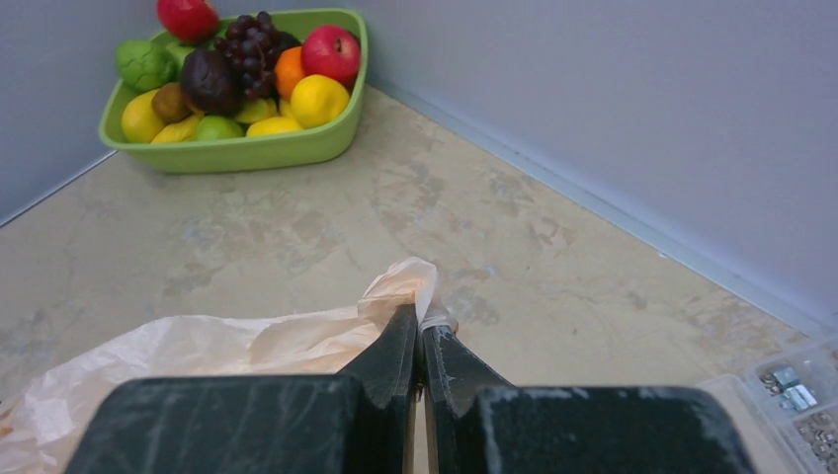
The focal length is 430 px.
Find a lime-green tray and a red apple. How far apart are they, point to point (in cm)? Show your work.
Lime-green tray: at (306, 147), depth: about 55.3 cm
Red apple: at (330, 54), depth: about 54.1 cm
Difference in the image plane: about 12.0 cm
Depth difference = 55.3 - 54.1 = 1.2 cm
Straight-line distance = sqrt(difference in the image plane^2 + depth difference^2) = sqrt(12.0^2 + 1.2^2) = 12.1 cm
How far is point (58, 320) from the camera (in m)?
0.508
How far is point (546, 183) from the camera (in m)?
0.558
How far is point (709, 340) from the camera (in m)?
0.430
